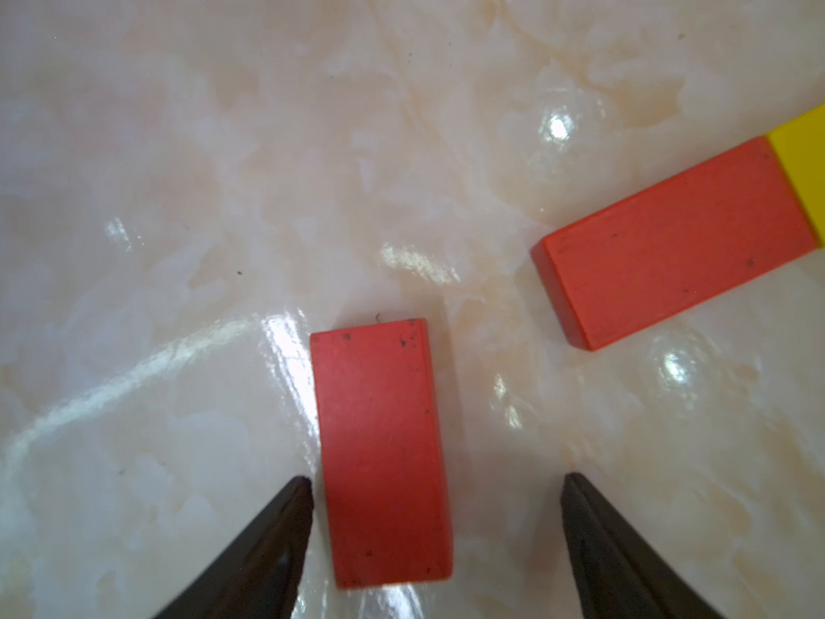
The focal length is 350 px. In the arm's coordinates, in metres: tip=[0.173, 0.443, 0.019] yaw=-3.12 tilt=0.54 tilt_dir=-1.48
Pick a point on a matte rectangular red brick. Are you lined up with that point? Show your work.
Matte rectangular red brick: at (380, 450)
Spot straight below the gripper: (432, 499)
Gap right in the picture ≈ -0.013 m
Gap up in the picture ≈ 0.015 m
Picture right, in the arm's axes = (cos(yaw), sin(yaw)) = (cos(-3.12), sin(-3.12)) = (-1.000, -0.022)
Picture up, in the arm's axes = (-sin(yaw), cos(yaw)) = (0.022, -1.000)
Move = gap right × picture right + gap up × picture up = -0.013 × (-1.000, -0.022) + 0.015 × (0.022, -1.000) = (0.013, -0.015) m
Goal = tip + move = (0.173, 0.443) + (0.013, -0.015) = (0.186, 0.428) m
Length of the move = √(0.013² + (-0.015)²) = 0.01985 m
Lined up (within 0.02 m)? 0.01985 < 0.02, so yes
